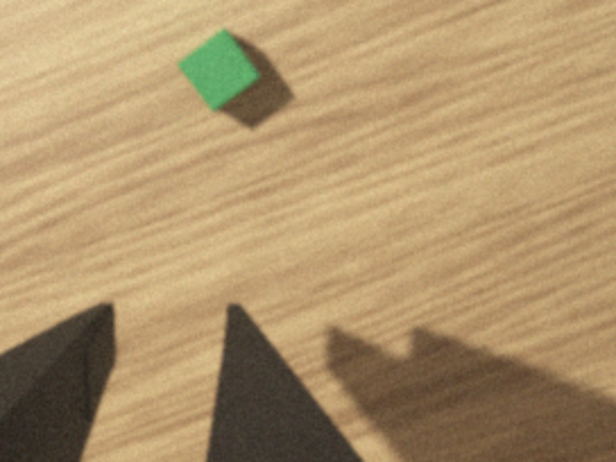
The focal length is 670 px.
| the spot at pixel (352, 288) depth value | 28.0 centimetres |
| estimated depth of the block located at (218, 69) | 23.1 centimetres |
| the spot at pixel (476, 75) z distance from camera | 26.3 centimetres |
